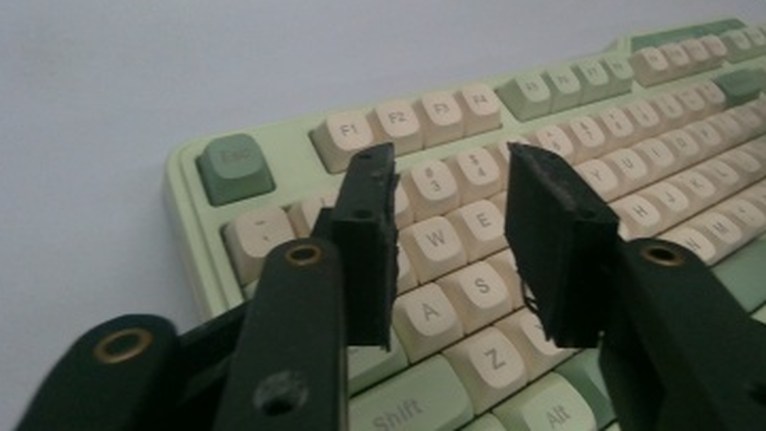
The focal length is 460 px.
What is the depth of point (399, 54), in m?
0.255
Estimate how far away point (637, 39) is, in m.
0.256
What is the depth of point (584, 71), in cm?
20.6
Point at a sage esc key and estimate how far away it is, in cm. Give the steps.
Pixel: (234, 168)
Edges: (200, 179), (265, 158)
Span in the image = √((265 - 200)² + (179 - 158)²) = 68 px
True span ≈ 2.0 cm
Depth = focal length × true span / span in the image = 460 × 2.0 / 68 = 13.5 cm
